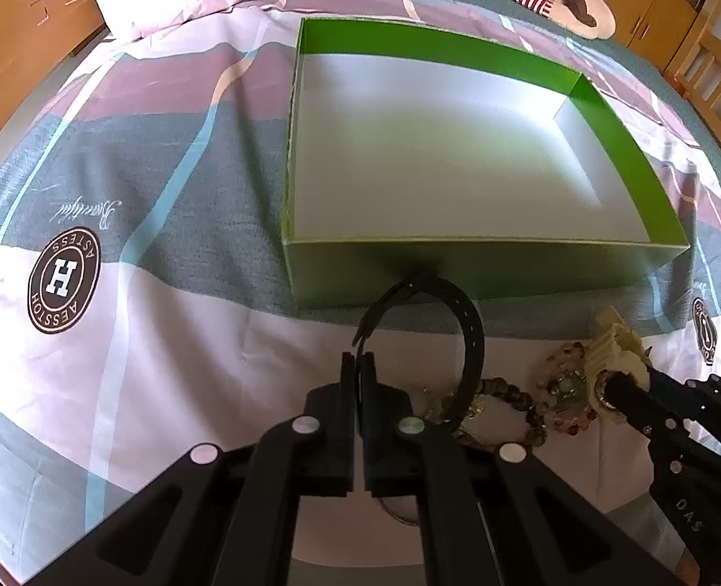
1. need distance the surface at (128, 280) to the surface at (460, 408)
Measure in mm. Digits only.
189
2. need distance the surface at (372, 72) to the surface at (480, 247)
Measure in mm. Digits only.
207
3. need distance the surface at (121, 493) to the surface at (372, 284)
Measure in mm. Digits only.
183
